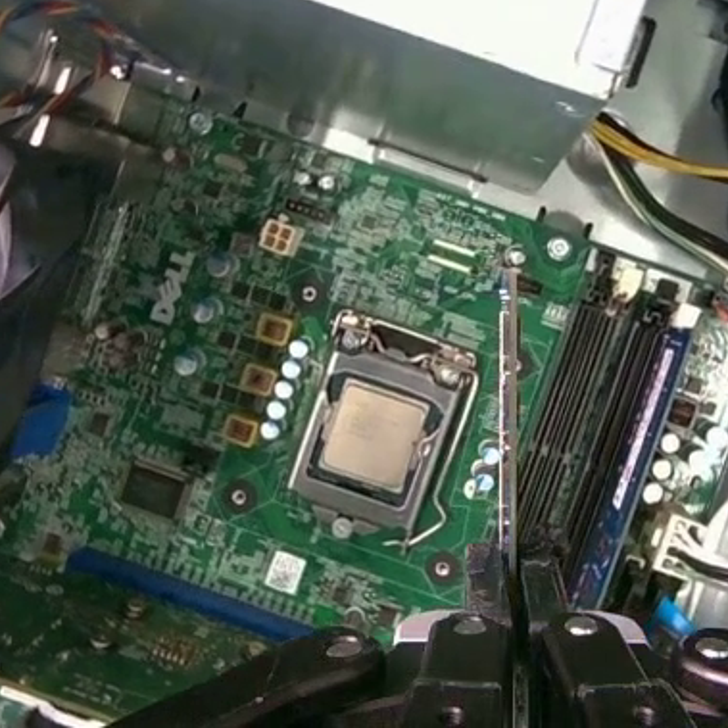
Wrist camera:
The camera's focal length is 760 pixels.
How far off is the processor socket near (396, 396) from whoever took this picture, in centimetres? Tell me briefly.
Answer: The camera sees the processor socket near (396, 396) at a depth of 26.1 cm.
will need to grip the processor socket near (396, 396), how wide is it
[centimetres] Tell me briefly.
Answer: The processor socket near (396, 396) has a width of 4.9 cm.
